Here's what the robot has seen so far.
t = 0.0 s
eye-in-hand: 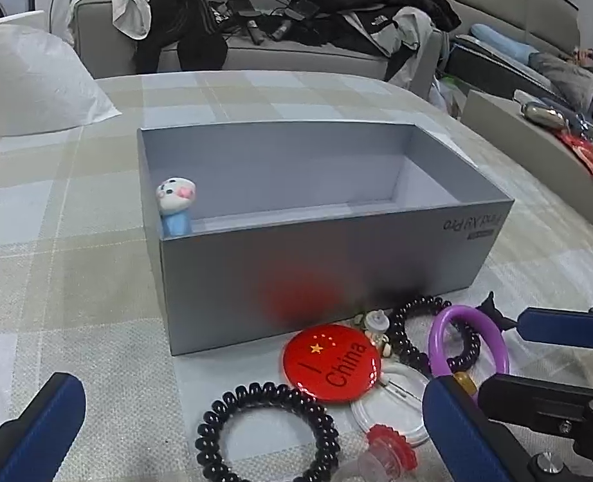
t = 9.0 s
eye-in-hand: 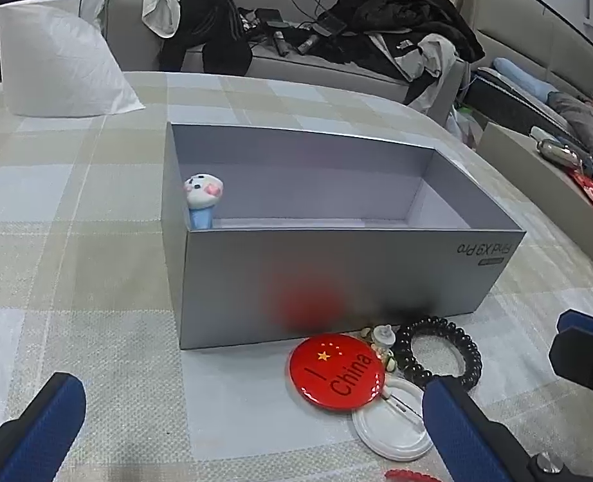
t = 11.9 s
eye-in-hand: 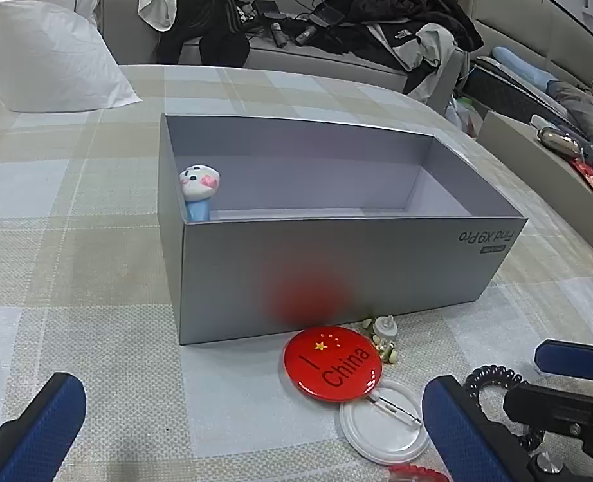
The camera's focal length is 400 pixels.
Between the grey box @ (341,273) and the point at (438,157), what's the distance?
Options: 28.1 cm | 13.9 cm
13.9 cm
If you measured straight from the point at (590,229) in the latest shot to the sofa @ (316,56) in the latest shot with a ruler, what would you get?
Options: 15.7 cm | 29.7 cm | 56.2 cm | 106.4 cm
106.4 cm
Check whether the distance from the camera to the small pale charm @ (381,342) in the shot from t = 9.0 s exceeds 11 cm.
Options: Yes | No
Yes
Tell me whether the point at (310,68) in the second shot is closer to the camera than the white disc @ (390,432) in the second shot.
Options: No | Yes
No
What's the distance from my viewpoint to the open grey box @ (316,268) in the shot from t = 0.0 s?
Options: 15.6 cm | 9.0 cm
15.6 cm
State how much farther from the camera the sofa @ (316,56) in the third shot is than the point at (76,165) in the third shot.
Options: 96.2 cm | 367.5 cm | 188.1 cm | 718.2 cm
96.2 cm
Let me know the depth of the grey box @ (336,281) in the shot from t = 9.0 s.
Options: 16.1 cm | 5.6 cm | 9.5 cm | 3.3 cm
16.1 cm
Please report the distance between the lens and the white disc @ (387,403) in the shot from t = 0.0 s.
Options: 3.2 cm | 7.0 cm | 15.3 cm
15.3 cm
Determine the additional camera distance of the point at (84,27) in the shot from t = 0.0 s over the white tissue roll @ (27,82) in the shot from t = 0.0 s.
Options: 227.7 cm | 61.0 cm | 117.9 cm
61.0 cm
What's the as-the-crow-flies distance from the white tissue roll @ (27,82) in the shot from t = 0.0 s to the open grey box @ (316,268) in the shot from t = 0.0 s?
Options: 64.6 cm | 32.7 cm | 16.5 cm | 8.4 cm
32.7 cm
